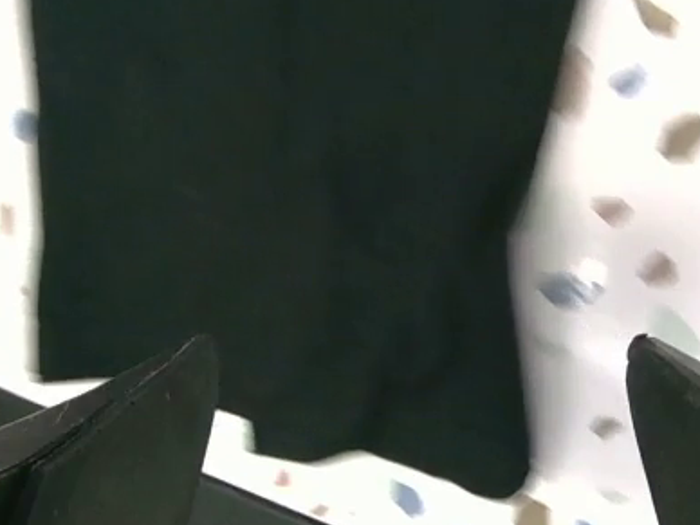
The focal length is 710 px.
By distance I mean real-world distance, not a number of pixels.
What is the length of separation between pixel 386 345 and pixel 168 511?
0.454 ft

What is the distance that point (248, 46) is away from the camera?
268 millimetres

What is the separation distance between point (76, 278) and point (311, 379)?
0.126 meters

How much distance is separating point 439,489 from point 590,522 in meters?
0.058

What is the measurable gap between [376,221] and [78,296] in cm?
15.4

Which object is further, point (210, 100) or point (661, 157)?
point (210, 100)

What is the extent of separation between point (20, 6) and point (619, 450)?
0.305 metres

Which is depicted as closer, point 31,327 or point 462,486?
point 462,486

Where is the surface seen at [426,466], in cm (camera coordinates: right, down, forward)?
(2.8, 7.4, 25.6)

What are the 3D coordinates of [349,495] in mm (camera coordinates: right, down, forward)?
(0, 95, 288)

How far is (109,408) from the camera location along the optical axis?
0.107m

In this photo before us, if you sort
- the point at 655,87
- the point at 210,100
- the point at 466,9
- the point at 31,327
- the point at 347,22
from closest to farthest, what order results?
the point at 655,87 < the point at 466,9 < the point at 347,22 < the point at 210,100 < the point at 31,327

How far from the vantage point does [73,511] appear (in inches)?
3.67

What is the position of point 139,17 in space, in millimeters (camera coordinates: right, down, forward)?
(-82, -96, 289)

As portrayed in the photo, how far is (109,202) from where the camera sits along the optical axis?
31.3 centimetres

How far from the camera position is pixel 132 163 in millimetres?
303

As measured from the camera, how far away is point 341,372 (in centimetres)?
26.7

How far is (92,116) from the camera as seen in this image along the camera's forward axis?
0.309 m

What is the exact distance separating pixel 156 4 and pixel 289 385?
156 mm

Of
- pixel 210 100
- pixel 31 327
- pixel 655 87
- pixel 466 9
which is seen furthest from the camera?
pixel 31 327

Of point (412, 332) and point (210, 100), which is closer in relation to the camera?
point (412, 332)

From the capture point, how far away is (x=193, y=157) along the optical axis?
28.8 centimetres

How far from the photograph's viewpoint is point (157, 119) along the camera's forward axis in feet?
0.963
